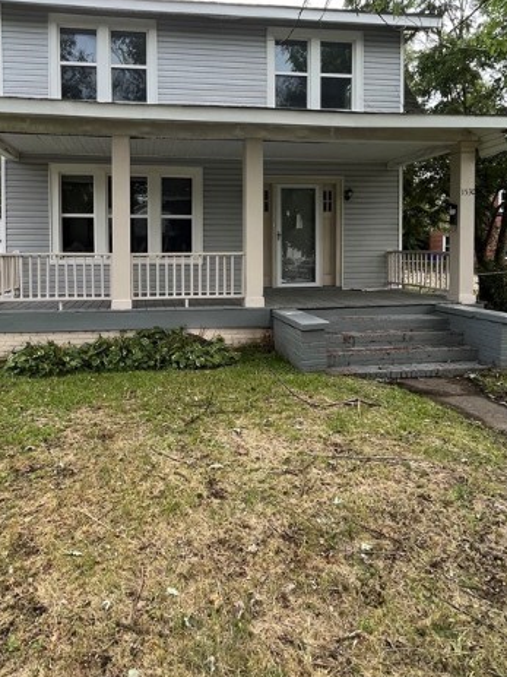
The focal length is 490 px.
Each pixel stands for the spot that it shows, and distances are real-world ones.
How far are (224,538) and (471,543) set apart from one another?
135cm

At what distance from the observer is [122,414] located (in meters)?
4.77

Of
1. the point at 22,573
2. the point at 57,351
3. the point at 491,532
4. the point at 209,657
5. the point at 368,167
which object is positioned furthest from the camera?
the point at 368,167

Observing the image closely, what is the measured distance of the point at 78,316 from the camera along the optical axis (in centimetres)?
664

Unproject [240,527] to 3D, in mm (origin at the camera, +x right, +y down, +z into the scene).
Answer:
(-96, 1060, 3017)

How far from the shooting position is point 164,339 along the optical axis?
681 centimetres

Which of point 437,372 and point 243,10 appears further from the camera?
point 243,10

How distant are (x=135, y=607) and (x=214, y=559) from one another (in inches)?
19.6

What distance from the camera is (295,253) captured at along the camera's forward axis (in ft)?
32.7

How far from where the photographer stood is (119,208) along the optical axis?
6535 millimetres

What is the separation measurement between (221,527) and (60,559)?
2.94ft

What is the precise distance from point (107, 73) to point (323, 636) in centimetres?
871

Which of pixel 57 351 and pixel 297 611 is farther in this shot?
pixel 57 351

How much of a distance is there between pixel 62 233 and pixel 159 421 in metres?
5.42

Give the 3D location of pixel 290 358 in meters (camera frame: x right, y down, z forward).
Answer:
(0.45, 0.22, 6.72)

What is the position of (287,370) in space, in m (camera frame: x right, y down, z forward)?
(0.39, 0.36, 6.39)

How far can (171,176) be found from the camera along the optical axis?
8848 mm

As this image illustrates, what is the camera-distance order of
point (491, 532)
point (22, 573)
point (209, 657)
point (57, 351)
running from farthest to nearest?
point (57, 351)
point (491, 532)
point (22, 573)
point (209, 657)

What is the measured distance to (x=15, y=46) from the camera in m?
7.58

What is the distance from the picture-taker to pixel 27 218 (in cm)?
833

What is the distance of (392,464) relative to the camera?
12.8ft

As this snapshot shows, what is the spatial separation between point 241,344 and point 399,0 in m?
4.68

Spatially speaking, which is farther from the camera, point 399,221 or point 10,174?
point 399,221
